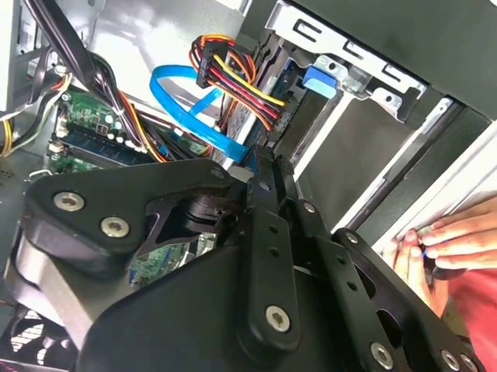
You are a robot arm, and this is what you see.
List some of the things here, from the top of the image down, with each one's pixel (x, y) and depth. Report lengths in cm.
- black cable bundle: [61, 36], 16.7 cm
- black power connector: [220, 48], 15.7 cm
- black cable bundle: [39, 76], 21.8 cm
- multicolored power cable: [236, 77], 15.6 cm
- black cable bundle: [106, 77], 23.0 cm
- blue plastic latch: [314, 79], 14.9 cm
- green circuit board: [80, 108], 30.1 cm
- black cable bundle: [35, 126], 30.4 cm
- green circuit board: [196, 148], 29.8 cm
- green circuit board: [57, 163], 33.3 cm
- green circuit board: [145, 269], 43.1 cm

